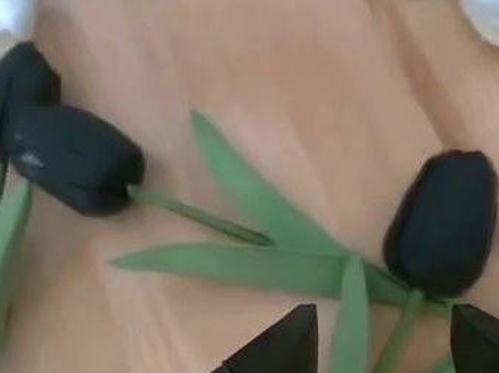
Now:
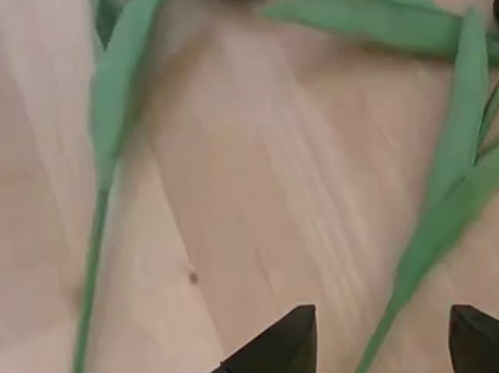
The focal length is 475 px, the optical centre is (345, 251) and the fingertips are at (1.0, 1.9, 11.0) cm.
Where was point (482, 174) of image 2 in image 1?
out of view
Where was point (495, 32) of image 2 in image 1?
[388, 274]
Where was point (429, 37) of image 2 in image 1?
[309, 279]
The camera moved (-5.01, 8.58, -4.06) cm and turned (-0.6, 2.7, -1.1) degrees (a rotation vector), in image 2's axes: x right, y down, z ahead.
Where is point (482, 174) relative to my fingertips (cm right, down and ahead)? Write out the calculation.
Match in image 1: out of view, so can't triangulate
Depth ~ 18.3 cm
Right of the camera = (x - centre x) * depth / focal length = (482 - 345) * 18.3 / 475 = 5.3 cm
Down from the camera = (y - centre y) * depth / focal length = (174 - 251) * 18.3 / 475 = -3.0 cm
From the fingertips = (right, down, depth) - fingertips = (5.3, -3.0, 18.3) - (1.0, 1.9, 11.0) = (4.3, -4.9, 7.3) cm
Would closing now pinch that exact spot? no
